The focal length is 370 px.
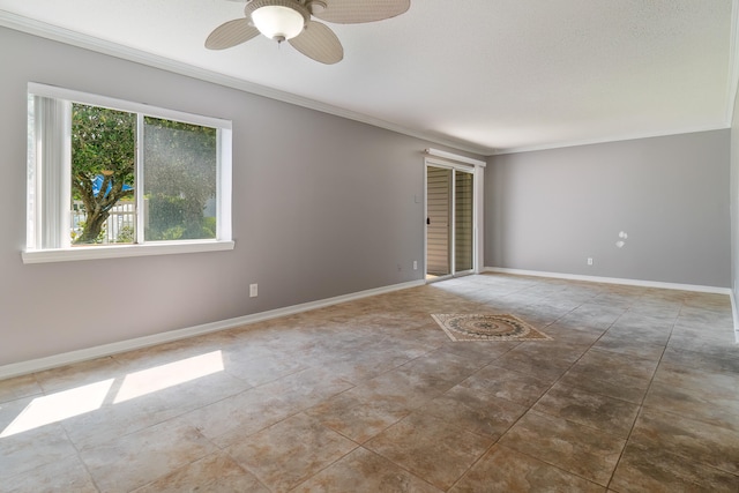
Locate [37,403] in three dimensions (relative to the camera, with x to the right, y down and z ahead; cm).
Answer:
(-191, 90, 214)

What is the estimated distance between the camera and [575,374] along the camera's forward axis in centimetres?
251

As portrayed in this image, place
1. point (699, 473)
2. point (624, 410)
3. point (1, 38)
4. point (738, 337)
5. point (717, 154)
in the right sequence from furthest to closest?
point (717, 154), point (738, 337), point (1, 38), point (624, 410), point (699, 473)

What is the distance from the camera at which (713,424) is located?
189 cm

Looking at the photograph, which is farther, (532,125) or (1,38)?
(532,125)

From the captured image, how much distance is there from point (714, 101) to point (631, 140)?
1717mm

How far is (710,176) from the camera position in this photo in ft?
17.2

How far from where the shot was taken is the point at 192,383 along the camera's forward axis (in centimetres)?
240

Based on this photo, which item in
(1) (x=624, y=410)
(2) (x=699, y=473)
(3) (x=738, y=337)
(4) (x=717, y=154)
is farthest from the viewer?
(4) (x=717, y=154)

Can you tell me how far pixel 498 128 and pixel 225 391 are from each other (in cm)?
499

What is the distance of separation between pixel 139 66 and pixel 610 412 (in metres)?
4.08

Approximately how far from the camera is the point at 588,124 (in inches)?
204

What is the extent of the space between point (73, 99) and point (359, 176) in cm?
297

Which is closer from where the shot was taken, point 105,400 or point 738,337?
point 105,400

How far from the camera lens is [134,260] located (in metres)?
3.03

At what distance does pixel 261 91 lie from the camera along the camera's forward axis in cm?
376

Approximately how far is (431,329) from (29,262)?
3.16 metres

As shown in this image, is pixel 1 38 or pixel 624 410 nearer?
pixel 624 410

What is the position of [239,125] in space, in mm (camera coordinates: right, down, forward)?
(-1272, -1187, 3645)

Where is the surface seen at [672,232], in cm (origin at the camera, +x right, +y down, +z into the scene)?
(452, -21, 555)

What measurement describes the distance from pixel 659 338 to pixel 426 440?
2.71 m

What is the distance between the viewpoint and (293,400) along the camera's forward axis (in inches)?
85.6

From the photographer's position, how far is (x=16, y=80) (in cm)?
251
